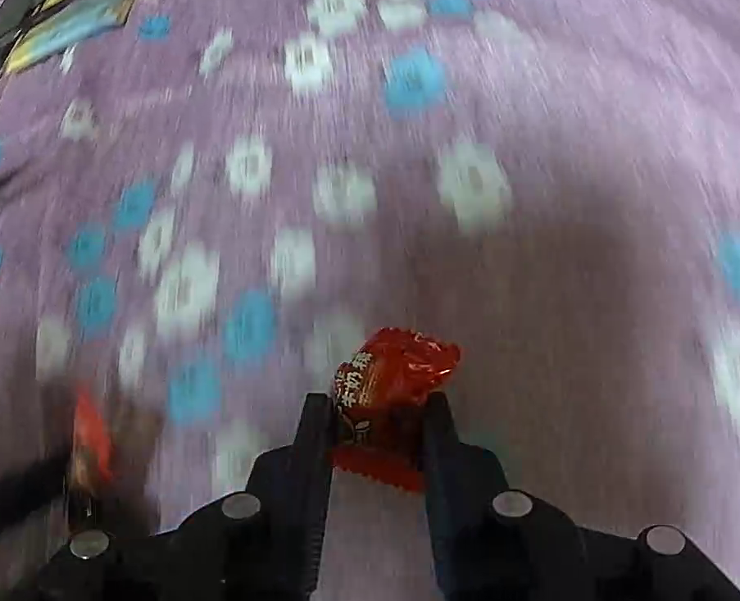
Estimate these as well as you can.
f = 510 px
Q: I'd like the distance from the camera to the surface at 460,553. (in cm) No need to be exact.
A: The camera is 7 cm from the surface at 460,553.
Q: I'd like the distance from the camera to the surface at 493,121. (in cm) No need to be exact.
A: The camera is 15 cm from the surface at 493,121.
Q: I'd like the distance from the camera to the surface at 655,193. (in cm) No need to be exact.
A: The camera is 13 cm from the surface at 655,193.
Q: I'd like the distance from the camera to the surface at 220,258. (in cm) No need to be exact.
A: The camera is 16 cm from the surface at 220,258.
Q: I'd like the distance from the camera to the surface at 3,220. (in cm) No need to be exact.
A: The camera is 21 cm from the surface at 3,220.
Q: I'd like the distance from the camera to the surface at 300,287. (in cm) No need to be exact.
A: The camera is 15 cm from the surface at 300,287.
